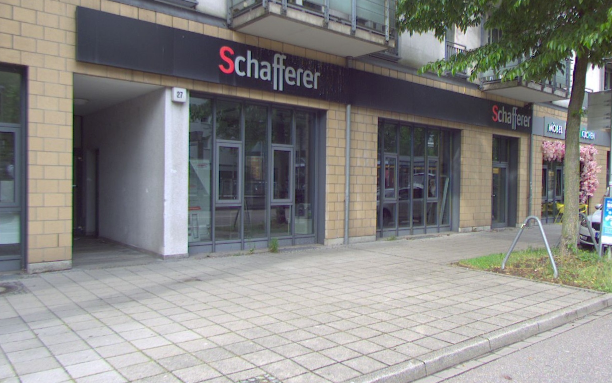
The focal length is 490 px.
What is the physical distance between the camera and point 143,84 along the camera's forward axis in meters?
8.77

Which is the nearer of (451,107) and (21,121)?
(21,121)

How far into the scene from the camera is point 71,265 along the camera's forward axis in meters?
8.03

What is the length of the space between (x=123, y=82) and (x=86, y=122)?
4679mm

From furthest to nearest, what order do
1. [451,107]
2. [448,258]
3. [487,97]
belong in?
[487,97] → [451,107] → [448,258]

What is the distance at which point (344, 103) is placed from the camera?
11344 mm

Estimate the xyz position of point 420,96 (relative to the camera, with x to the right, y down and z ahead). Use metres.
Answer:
(2.98, -2.36, 12.73)

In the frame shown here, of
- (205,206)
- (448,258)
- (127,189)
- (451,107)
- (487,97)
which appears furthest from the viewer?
(487,97)

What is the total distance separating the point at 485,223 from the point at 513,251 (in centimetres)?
482

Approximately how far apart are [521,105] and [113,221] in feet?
42.2

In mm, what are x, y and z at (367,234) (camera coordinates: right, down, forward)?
(1502, 992, 11952)

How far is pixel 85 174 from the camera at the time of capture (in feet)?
41.6

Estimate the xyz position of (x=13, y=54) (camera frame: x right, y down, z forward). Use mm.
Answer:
(-4222, -1904, 7264)

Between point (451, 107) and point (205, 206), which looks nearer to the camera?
point (205, 206)

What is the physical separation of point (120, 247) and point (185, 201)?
7.13 ft

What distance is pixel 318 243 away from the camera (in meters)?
11.3

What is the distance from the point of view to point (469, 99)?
14.2 metres

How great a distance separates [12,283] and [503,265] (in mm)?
7643

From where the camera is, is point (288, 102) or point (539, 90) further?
point (539, 90)

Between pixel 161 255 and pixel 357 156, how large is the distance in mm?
5040

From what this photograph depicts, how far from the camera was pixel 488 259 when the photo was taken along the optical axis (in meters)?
9.24

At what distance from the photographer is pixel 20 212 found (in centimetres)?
776

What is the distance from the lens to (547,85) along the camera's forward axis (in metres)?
14.7
